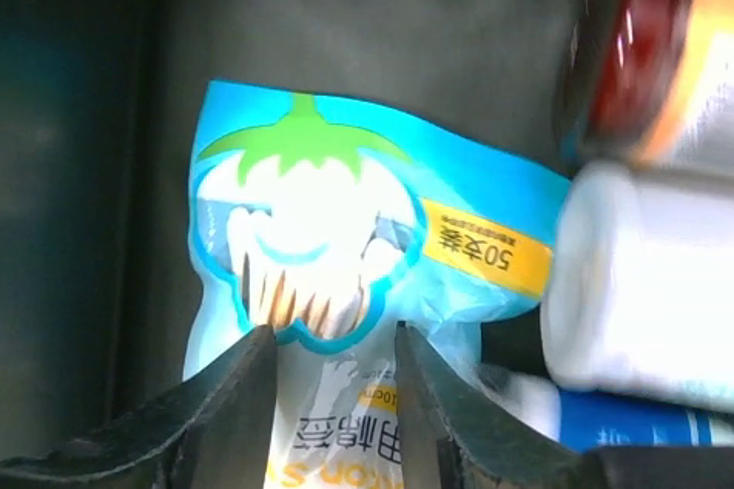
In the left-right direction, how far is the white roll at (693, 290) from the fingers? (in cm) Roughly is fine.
7 to the right
